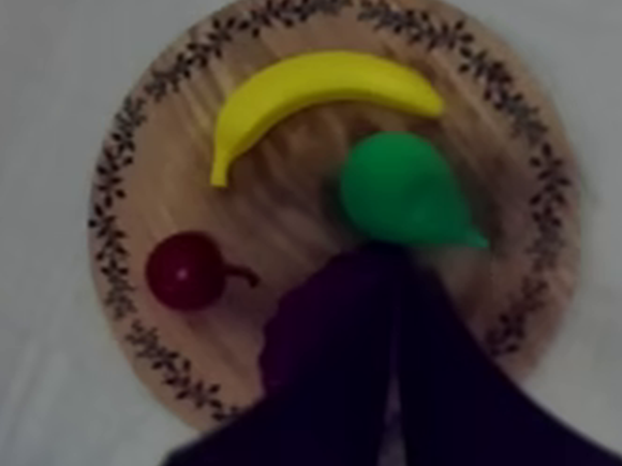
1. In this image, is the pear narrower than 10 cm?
Yes.
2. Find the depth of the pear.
I'd estimate 37.8 cm.
